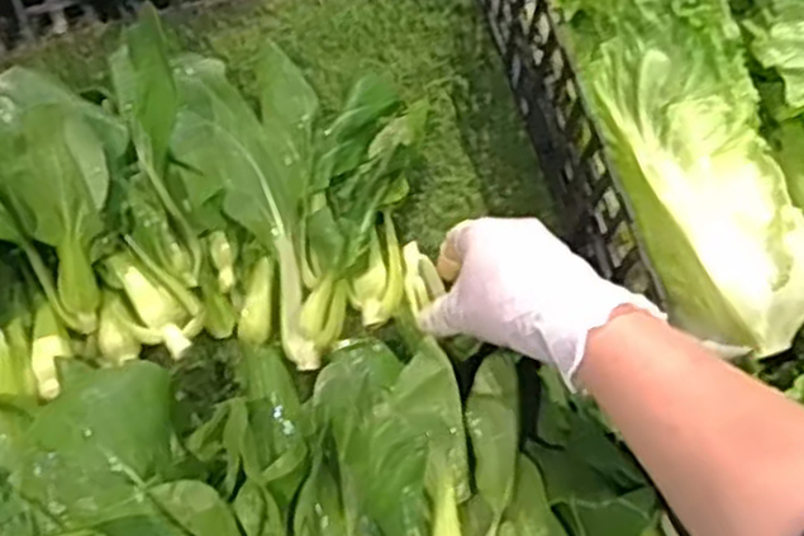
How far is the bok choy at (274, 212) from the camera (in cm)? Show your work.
Opposite edges: (268, 46), (316, 369)
Actual size ≈ 19.4 cm
Apparent size = √((316 − 268)² + (369 − 46)²) = 327 px
Focal length ≈ 950 px
Depth = focal length × actual size ÷ apparent size = 950 × 19.4 ÷ 327 = 56.4 cm
